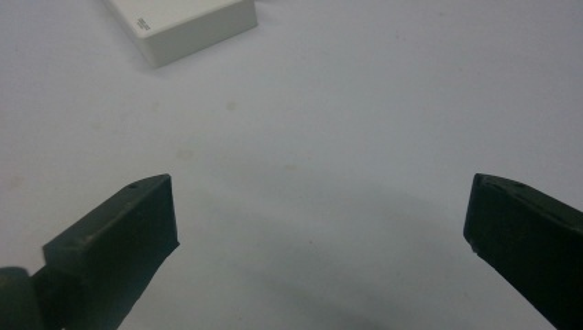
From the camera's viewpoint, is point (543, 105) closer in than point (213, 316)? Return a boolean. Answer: False
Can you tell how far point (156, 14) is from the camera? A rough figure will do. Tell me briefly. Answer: 0.20 m, roughly.
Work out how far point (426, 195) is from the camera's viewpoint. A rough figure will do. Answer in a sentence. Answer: The camera is 0.15 m from point (426, 195).
